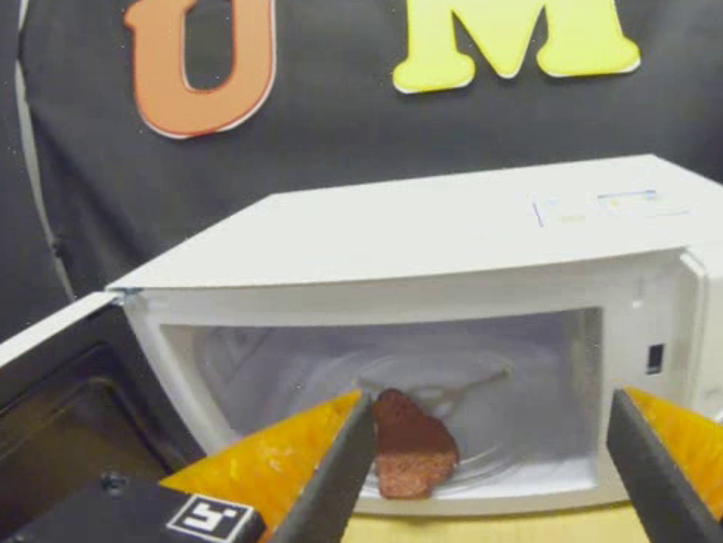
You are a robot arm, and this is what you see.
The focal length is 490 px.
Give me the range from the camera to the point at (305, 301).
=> Somewhere near 23.3cm.
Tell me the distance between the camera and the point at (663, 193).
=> It's roughly 27.7cm from the lens.
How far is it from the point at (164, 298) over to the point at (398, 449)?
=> Roughly 23.2cm.
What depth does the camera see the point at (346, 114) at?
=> I'd estimate 66.4cm.
